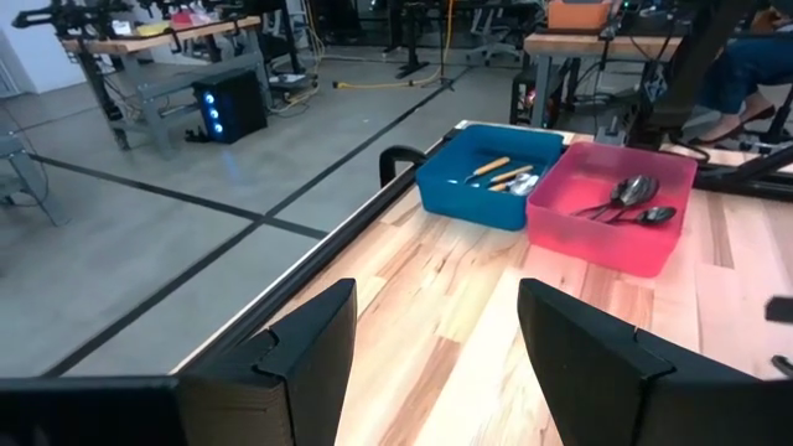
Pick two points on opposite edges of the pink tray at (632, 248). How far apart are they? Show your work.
Real size ≈ 20.9 cm
Opposite edges: (538, 186), (681, 221)
Size in the image = √((681 − 538)² + (221 − 186)²) = 147 px
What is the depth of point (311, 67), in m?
4.975
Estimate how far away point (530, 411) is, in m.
0.364
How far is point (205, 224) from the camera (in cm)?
226.2
